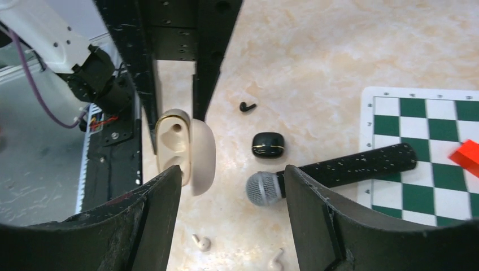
If a pointer moved straight across the picture from left to right, would it pass the black glittery microphone at 373,164 before the black earbud at 245,108?
No
If the camera wanted to lean toward the black glittery microphone at 373,164, which way would it lean, right or left?
Right
